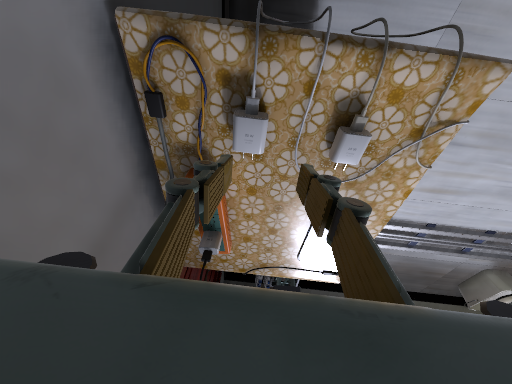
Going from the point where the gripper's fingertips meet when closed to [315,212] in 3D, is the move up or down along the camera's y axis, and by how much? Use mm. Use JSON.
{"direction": "down", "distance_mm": 29}

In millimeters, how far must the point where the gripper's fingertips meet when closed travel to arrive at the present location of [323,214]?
79

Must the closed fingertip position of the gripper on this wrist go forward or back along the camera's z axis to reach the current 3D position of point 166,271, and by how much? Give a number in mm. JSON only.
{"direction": "back", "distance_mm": 126}

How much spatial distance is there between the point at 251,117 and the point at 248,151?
0.141 feet

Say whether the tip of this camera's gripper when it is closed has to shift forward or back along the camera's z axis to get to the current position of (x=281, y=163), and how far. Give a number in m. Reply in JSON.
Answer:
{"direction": "forward", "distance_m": 0.090}

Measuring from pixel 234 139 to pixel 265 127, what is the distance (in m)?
0.041

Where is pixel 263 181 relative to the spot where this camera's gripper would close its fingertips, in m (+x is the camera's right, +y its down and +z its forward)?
(0.002, -0.004, 0.113)

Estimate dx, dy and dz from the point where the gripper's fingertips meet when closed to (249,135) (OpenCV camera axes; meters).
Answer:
(-0.018, -0.056, 0.036)

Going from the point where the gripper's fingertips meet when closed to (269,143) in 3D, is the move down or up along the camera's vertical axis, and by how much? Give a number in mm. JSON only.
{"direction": "up", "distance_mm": 55}

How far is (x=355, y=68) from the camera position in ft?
0.680

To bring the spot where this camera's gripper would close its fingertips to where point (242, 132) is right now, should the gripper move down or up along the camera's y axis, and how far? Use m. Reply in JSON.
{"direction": "up", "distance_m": 0.059}

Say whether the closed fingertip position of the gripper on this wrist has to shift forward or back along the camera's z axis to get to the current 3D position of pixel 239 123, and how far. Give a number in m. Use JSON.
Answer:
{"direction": "forward", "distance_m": 0.028}

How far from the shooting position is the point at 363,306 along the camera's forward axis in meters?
0.031

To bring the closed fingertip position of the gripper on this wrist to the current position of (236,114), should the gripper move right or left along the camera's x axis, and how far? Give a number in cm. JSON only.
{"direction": "left", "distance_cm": 3.2}

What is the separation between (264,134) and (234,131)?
37mm

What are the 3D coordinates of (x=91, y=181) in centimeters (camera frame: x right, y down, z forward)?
(-18.6, -1.2, 21.9)

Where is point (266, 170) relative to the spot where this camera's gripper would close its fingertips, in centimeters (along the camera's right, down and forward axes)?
(0.6, -2.1, 9.9)

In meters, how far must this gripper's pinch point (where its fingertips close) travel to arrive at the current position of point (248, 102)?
0.094

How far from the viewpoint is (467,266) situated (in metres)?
1.708

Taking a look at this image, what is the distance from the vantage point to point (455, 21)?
0.726 metres
